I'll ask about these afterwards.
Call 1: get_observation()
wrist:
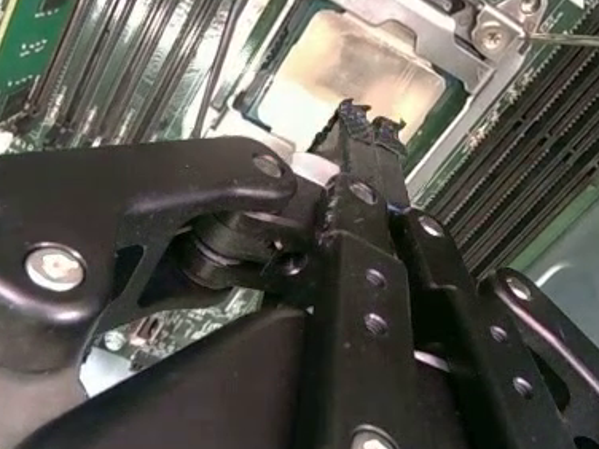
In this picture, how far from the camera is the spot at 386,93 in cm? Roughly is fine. 18 centimetres.
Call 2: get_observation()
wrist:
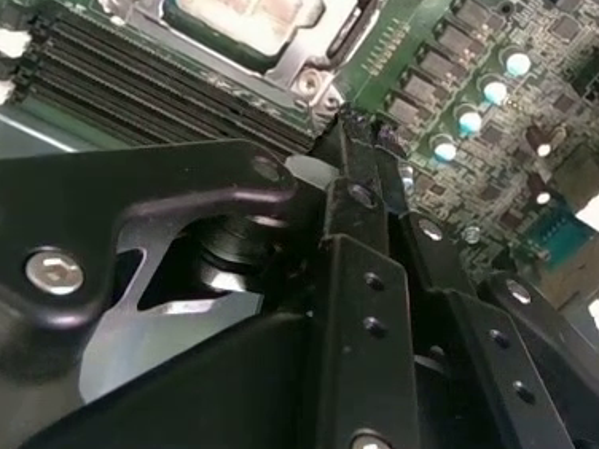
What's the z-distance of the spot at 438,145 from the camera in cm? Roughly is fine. 23 centimetres.
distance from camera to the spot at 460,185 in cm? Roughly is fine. 25 centimetres.
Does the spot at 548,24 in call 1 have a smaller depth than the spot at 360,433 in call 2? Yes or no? No.
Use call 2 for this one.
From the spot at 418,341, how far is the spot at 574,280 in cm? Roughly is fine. 17 centimetres.
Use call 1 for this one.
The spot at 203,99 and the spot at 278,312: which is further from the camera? The spot at 203,99.
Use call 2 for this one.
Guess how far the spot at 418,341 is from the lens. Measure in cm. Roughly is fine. 10 centimetres.
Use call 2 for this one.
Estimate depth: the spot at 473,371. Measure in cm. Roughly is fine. 9 centimetres.
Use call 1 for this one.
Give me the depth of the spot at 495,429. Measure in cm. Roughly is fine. 8 centimetres.
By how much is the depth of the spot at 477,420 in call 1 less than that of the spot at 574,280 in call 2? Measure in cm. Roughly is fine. 16 centimetres.
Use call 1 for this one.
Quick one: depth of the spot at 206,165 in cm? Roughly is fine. 10 centimetres.
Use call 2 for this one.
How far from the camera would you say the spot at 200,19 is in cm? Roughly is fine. 21 centimetres.
